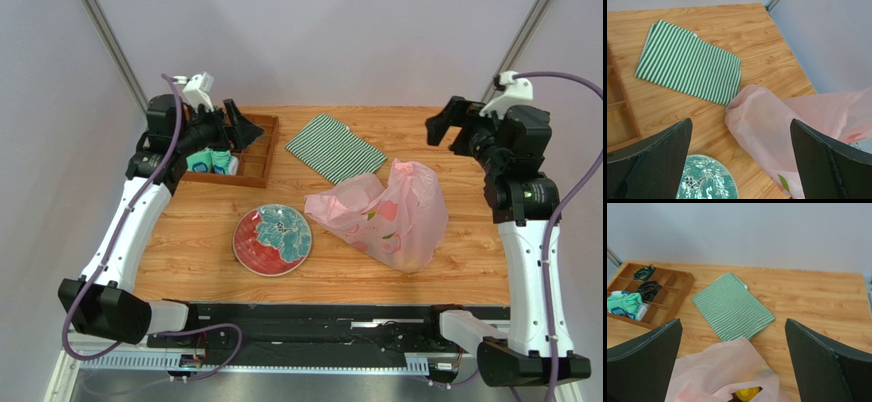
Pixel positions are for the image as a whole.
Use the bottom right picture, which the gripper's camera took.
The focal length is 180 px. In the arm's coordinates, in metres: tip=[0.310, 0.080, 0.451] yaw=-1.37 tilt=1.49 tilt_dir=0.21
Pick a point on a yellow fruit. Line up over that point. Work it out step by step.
Yellow fruit: pixel (747, 393)
Going straight down, the gripper lands at: (756, 390)
Error right in the picture ~ -0.021 m
Error up in the picture ~ -0.006 m
Picture right, in the arm's axes = (cos(yaw), sin(yaw)) = (cos(-1.37), sin(-1.37)) = (0.199, -0.980)
Picture up, in the arm's axes = (-sin(yaw), cos(yaw)) = (0.980, 0.199)
Move = error right * picture right + error up * picture up = -0.021 * (0.199, -0.980) + (-0.006) * (0.980, 0.199) = (-0.010, 0.019) m
Goal = tip + move = (0.310, 0.080) + (-0.010, 0.019) = (0.300, 0.099) m
Distance to move = sqrt((-0.010)**2 + 0.019**2) = 0.021 m
Lined up before moving (within 0.02 m)? 0.021 >= 0.02, so no
